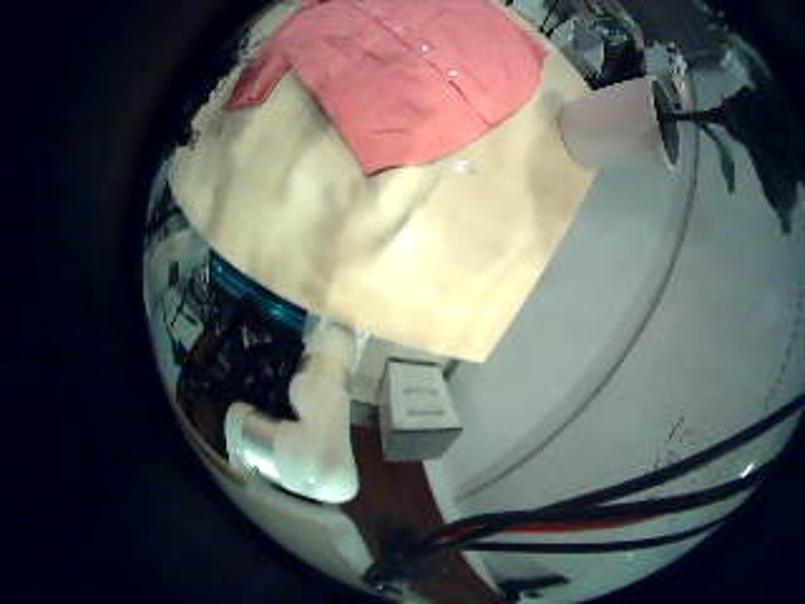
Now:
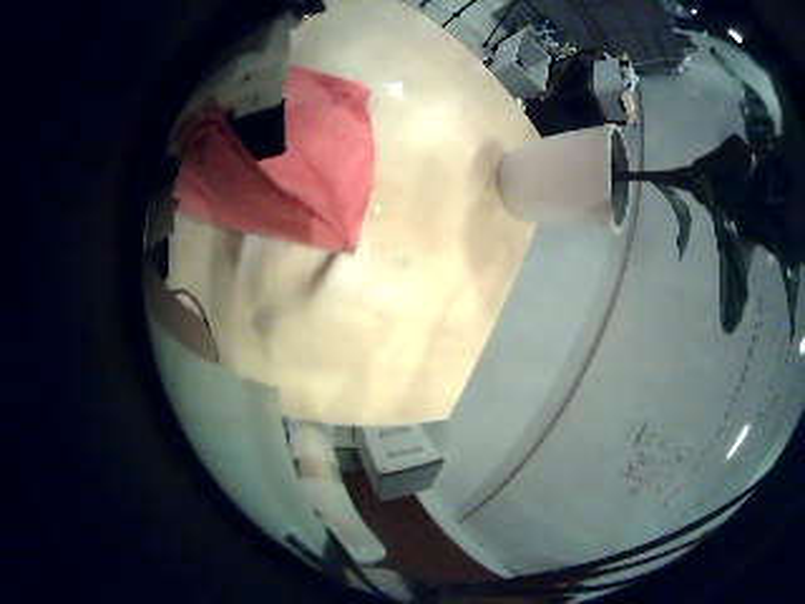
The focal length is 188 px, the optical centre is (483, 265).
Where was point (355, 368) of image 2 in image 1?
[408, 266]
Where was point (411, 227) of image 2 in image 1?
[483, 142]
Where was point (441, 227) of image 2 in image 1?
[508, 149]
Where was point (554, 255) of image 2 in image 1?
[609, 228]
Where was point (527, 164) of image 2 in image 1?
[584, 106]
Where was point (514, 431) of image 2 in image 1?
[542, 407]
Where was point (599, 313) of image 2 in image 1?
[651, 289]
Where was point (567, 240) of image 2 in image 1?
[623, 214]
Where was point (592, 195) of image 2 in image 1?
[641, 122]
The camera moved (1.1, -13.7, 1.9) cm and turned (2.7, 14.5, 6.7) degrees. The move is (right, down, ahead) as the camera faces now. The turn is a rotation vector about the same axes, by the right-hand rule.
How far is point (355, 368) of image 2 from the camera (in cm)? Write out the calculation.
Match in image 1: (408, 266)
Lens distortion: too large to triangulate
Depth by eye ≈ 25.2 cm
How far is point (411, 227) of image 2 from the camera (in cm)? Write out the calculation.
Match in image 1: (483, 142)
Lens distortion: too large to triangulate
Depth by eye ≈ 27.3 cm
